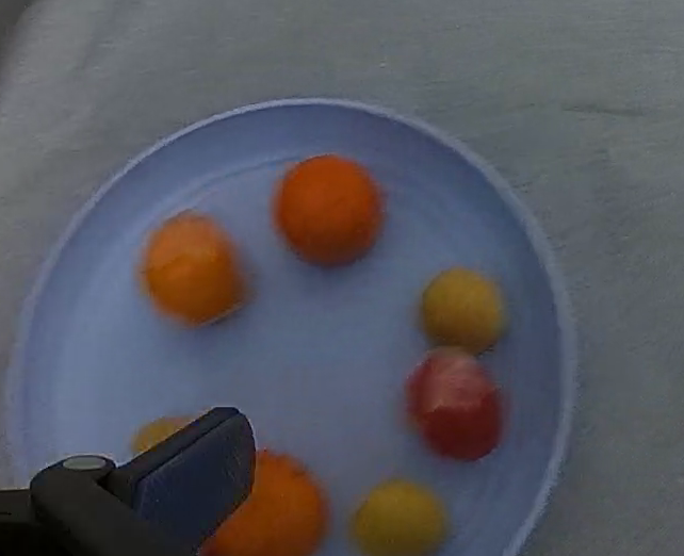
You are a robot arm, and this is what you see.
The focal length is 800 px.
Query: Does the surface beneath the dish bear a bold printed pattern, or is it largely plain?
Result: The surface beneath the dish is largely plain, with no bold printed pattern.
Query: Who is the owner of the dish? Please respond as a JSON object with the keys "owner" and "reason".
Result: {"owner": null, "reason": "The owner of the dish cannot be determined from the photo."}
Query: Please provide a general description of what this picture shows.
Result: The picture shows several round orange, yellow and red items resembling fruit on a round light blue plate, which rests on a grey surface, with part of a dark gripper visible at the lower left.
Query: Need the farther of point (x=680, y=373) and point (x=318, y=15) from the camera.
Result: point (x=318, y=15)
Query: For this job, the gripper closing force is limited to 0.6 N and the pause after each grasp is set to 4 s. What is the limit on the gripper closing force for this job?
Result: The gripper closing force is limited to 0.6 N.
